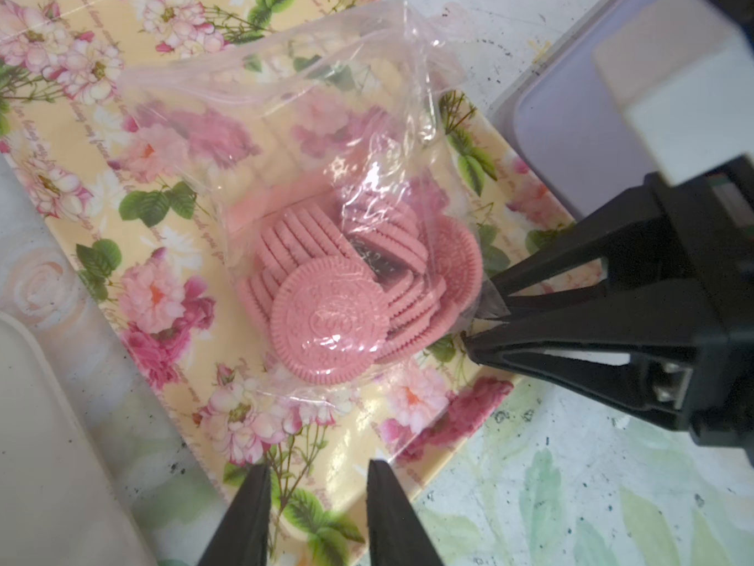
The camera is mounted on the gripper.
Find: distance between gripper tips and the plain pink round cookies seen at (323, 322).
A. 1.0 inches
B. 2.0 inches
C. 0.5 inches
B. 2.0 inches
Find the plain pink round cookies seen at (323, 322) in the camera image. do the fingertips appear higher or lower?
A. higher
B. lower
B. lower
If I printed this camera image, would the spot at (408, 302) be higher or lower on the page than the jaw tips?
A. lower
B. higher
B. higher
